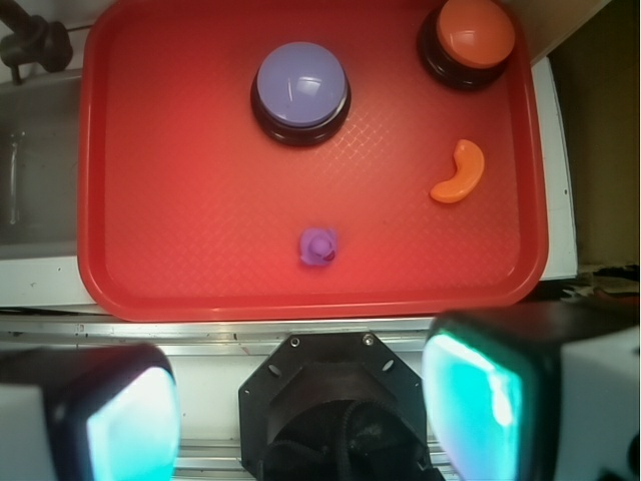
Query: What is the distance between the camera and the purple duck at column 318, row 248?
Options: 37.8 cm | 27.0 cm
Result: 27.0 cm
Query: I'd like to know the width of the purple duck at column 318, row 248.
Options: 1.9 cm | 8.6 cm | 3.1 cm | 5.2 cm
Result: 3.1 cm
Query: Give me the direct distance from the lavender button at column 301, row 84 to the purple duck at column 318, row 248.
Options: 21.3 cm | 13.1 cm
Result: 13.1 cm
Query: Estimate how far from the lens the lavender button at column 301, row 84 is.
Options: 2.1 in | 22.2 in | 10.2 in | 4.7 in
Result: 10.2 in
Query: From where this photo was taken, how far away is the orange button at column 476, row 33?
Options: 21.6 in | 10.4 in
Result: 10.4 in
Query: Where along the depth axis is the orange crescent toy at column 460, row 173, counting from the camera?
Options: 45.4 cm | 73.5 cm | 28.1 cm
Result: 28.1 cm
